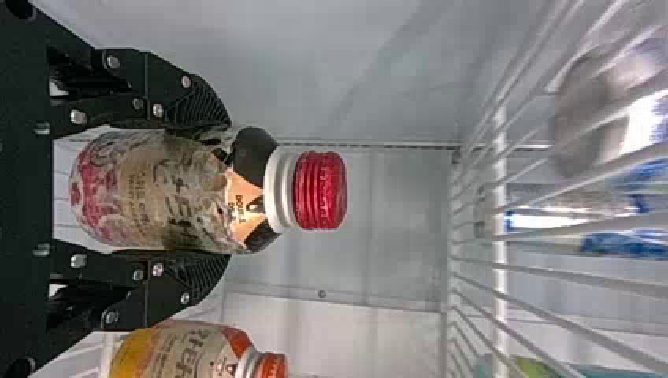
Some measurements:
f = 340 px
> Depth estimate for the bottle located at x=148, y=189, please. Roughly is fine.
Around 14 cm.
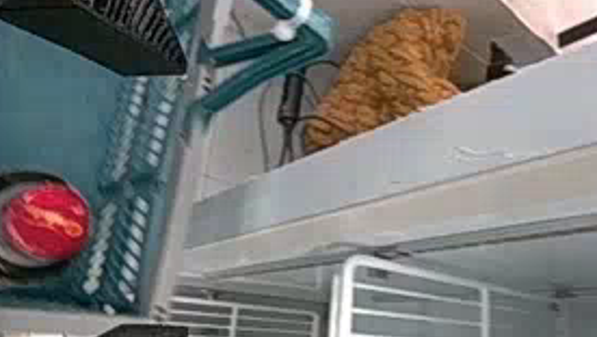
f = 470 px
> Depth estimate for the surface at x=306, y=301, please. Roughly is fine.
Around 84 cm.
